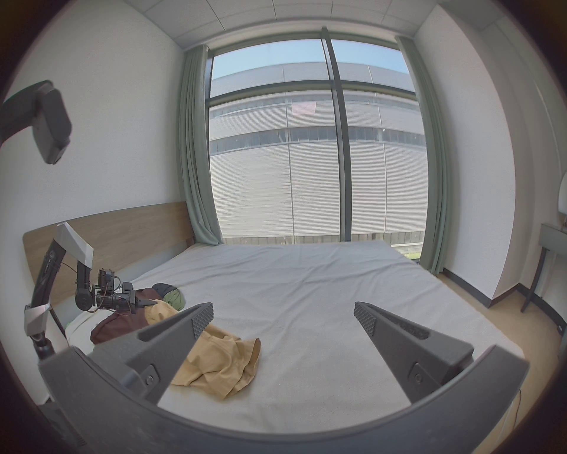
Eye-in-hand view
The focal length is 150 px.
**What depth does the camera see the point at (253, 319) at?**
about 1.8ft

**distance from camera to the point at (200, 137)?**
about 4.2ft

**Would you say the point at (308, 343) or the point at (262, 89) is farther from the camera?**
the point at (262, 89)

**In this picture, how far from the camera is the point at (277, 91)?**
about 4.2ft

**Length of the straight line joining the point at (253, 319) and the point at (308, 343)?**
about 0.8ft

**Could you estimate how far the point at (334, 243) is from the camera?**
about 4.4ft

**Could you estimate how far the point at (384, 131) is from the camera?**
about 3.9ft

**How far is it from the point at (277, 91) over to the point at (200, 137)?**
about 3.1ft

